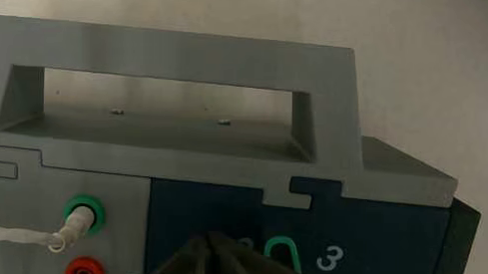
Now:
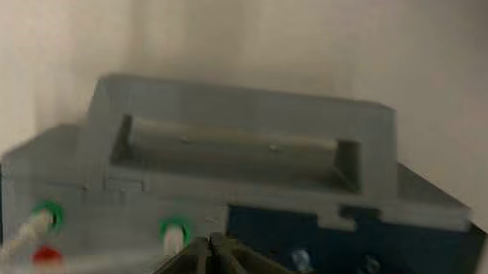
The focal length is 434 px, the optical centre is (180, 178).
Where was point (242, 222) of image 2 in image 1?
[166, 200]
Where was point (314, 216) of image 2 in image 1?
[259, 191]
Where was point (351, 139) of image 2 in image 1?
[300, 90]
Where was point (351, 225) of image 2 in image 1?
[305, 202]
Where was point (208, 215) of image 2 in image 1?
[124, 192]
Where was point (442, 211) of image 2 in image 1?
[419, 183]
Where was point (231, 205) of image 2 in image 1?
[153, 179]
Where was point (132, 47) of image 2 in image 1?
[57, 6]
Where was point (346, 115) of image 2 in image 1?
[293, 57]
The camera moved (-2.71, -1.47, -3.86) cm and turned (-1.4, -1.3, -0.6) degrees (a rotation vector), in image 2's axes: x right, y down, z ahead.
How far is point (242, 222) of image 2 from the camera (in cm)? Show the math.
In image 1: (166, 200)
Lens distortion: small
Corrected for the turn = (166, 200) rotated by (1.4, 1.3, 0.6) degrees = (176, 189)
Shift in x = 176 − 242 = -66 px
Pixels from centre = 176 − 180 = -4 px
Depth = (focal length × move right − pixels from centre × move ahead) / shift = (434 × (-2.71) − (-4) × (-3.86)) / (-66) = (-1176.14 − 15.44) / (-66) = -1191.58 / (-66) = 18.1 cm
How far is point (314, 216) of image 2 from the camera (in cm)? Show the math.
In image 1: (259, 191)
Lens distortion: small
Corrected for the turn = (259, 191) rotated by (1.4, 1.3, 0.6) degrees = (269, 181)
Shift in x = 269 − 314 = -45 px
Pixels from centre = 269 − 180 = 89 px
Depth = (focal length × move right − pixels from centre × move ahead) / shift = (434 × (-2.71) − 89 × (-3.86)) / (-45) = (-1176.14 − (-343.54)) / (-45) = -832.6 / (-45) = 18.5 cm
